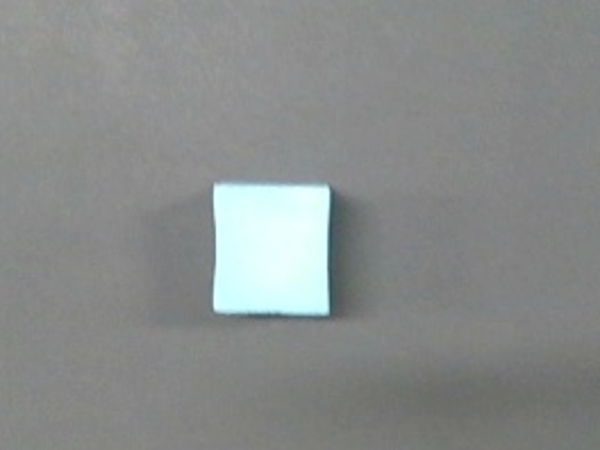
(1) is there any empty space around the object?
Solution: yes, there's clear surface on every side of it.
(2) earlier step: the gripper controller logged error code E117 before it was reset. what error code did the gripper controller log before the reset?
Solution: it was E117
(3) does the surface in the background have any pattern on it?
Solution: no, it's a plain grey with just some soft shadows and a bit of image grain.
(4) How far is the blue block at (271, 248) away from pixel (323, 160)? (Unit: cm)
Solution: 6.9
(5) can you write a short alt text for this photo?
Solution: a pale blue block sitting alone on a plain grey surface.
